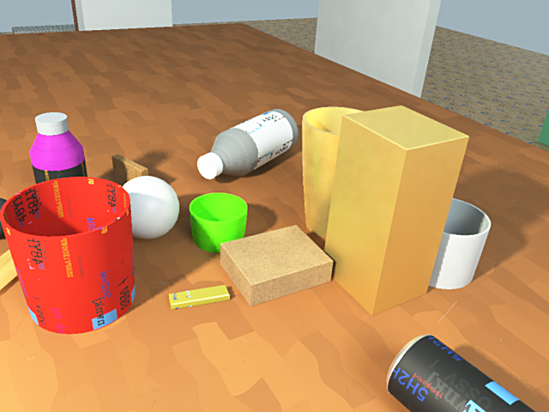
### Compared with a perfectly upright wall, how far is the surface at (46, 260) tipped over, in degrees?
approx. 2 degrees

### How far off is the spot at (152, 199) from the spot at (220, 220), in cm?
approx. 9 centimetres

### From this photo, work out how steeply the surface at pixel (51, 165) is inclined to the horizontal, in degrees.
approx. 90 degrees

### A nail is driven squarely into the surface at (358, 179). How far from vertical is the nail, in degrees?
approx. 90 degrees

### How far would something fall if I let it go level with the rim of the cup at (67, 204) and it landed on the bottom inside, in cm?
approx. 9 centimetres

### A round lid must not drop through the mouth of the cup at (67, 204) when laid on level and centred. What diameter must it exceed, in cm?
approx. 9 centimetres

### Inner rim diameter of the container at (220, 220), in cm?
approx. 6 centimetres

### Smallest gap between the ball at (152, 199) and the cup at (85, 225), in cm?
approx. 3 centimetres

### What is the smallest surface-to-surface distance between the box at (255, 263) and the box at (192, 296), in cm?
approx. 1 centimetre

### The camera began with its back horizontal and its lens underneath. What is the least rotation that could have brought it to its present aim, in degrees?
approx. 60 degrees

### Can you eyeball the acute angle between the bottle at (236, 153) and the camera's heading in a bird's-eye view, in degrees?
approx. 32 degrees

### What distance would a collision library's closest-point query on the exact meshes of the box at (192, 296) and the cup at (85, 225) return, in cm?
approx. 3 centimetres

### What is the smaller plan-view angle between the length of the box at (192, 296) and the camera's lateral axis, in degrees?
approx. 18 degrees

